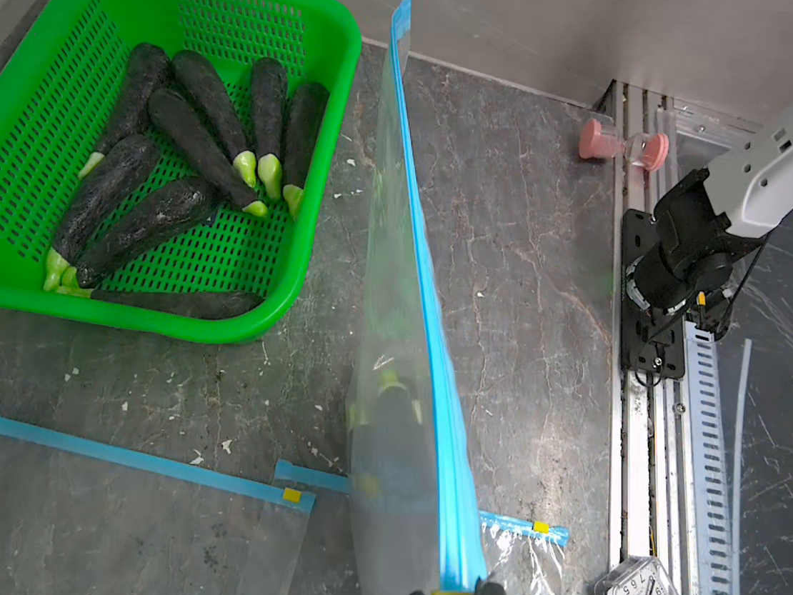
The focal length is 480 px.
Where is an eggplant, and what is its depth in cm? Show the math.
Location: (121, 171)
Opposite edges: (45, 263), (149, 138)
Size in the image = sqrt((149 - 45)^2 + (263 - 138)^2) = 163 px
True size: about 14.1 cm
Distance = focal length * true size / size in the image = 480 * 14.1 / 163 = 41.5 cm
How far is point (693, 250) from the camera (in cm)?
41.7
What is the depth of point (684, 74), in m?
0.673
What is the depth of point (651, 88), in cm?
69.8
